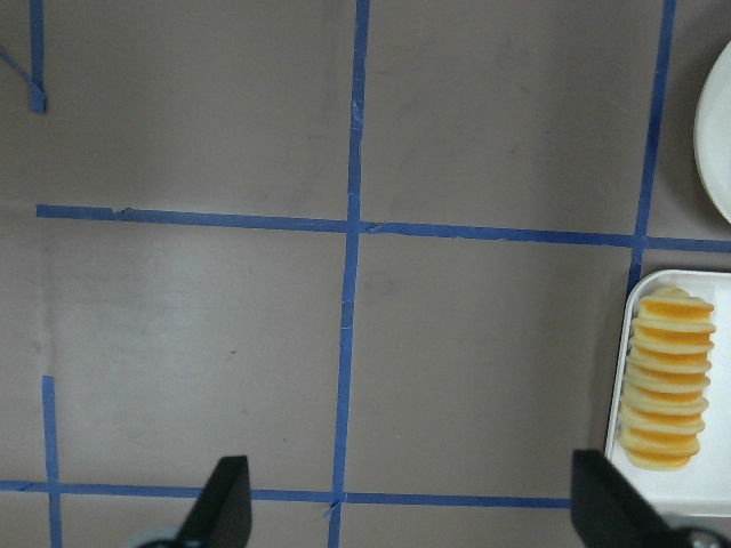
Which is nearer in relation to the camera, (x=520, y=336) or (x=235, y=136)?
(x=235, y=136)

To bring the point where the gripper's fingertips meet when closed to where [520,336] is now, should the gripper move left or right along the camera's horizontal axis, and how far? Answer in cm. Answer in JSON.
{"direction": "right", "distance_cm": 11.5}

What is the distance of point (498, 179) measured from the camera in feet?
1.403

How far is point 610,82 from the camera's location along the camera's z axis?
1.371 feet

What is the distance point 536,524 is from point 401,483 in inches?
5.19

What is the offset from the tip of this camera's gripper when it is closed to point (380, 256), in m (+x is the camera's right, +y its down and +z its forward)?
(-0.004, -0.072, 0.275)

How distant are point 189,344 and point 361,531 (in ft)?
0.748

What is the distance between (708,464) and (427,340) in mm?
285

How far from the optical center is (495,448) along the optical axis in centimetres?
46.7

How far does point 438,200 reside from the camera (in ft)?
1.406

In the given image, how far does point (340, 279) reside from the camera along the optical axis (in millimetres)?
436

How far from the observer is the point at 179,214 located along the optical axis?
421 millimetres

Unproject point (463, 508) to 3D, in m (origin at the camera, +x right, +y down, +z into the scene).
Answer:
(0.082, 0.215, 0.476)

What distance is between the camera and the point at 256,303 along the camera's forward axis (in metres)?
0.437

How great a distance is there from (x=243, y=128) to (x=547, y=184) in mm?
247

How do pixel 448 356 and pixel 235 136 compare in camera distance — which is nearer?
pixel 235 136

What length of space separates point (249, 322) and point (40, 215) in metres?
0.183

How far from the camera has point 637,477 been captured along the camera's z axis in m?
0.475

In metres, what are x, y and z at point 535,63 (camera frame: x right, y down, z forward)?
(0.127, -0.162, 0.413)

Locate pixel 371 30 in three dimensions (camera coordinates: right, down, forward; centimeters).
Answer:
(-0.1, -18.4, 40.4)

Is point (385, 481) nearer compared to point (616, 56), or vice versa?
point (616, 56)

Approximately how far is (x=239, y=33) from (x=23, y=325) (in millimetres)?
293

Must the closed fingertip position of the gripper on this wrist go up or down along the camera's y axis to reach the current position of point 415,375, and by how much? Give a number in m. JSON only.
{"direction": "down", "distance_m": 0.030}

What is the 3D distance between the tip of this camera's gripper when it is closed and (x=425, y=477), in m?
0.336

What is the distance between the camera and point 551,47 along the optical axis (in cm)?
41.1
